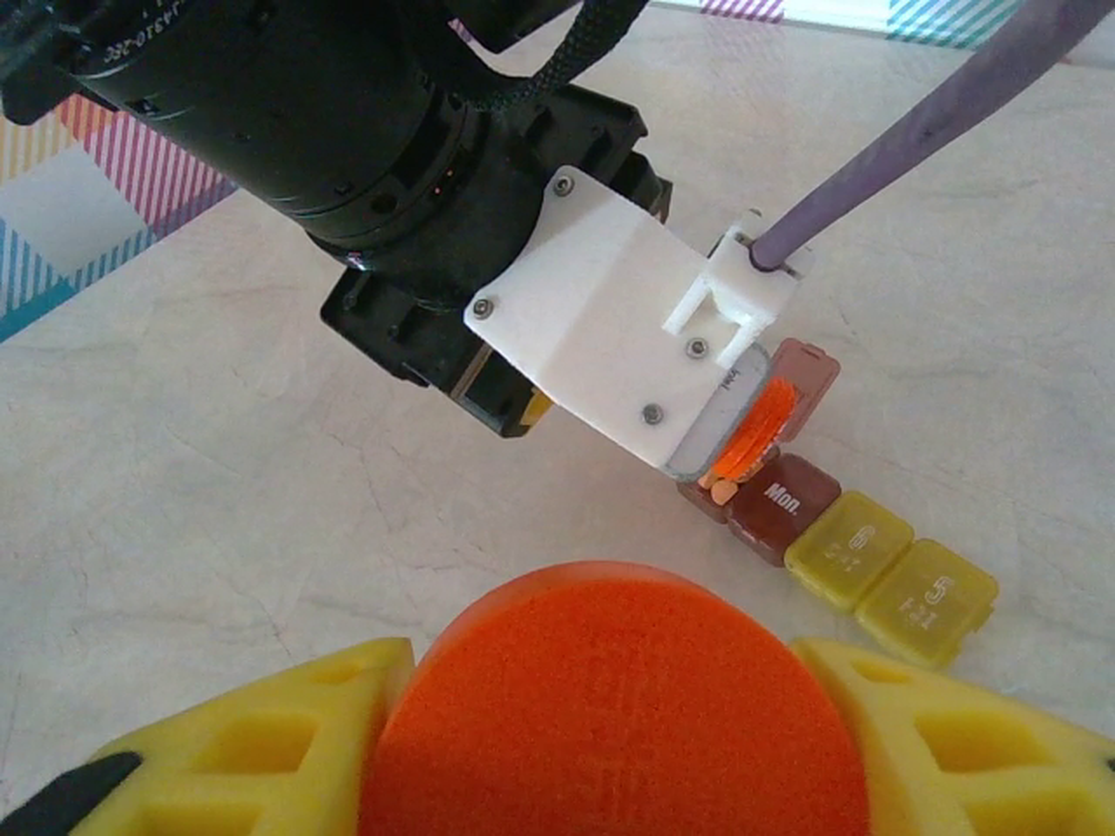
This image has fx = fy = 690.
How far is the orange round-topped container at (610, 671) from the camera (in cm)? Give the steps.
True size ≈ 4.1 cm
Edges: (401, 699), (828, 699)
Apparent size = 828 − 401 = 427 px
Depth = focal length × true size ÷ apparent size = 690 × 4.1 ÷ 427 = 6.6 cm
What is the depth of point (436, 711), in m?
0.06
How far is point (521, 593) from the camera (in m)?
0.07
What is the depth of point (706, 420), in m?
0.17
